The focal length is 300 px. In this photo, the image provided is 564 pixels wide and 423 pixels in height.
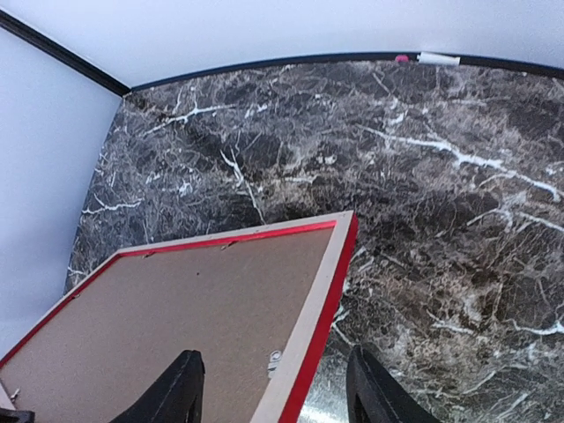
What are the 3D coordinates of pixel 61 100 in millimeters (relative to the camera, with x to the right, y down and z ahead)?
(-575, -300, 638)

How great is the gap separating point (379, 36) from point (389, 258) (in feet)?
1.042

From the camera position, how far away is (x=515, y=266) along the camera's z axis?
25.2 cm

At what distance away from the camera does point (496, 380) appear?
0.753ft

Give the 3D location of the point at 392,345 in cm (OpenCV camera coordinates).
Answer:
(13.3, 15.0, 29.9)

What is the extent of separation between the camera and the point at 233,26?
1.454ft

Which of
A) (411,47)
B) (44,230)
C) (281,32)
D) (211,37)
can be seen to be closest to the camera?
(411,47)

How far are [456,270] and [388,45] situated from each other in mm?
334

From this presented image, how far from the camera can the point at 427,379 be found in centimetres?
26.8

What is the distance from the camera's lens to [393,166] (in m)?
0.350

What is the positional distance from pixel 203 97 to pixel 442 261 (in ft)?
1.656

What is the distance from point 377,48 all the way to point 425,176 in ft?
0.733

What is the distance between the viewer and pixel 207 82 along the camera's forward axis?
0.565 metres

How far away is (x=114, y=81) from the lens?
2.406ft

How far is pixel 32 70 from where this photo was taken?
1.787ft

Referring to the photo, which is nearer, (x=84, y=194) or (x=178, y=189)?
(x=178, y=189)

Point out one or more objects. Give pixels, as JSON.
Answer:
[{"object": "brown backing board", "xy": [177, 317]}, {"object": "small metal hanger", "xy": [275, 359]}]

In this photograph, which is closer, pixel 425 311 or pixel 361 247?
pixel 425 311
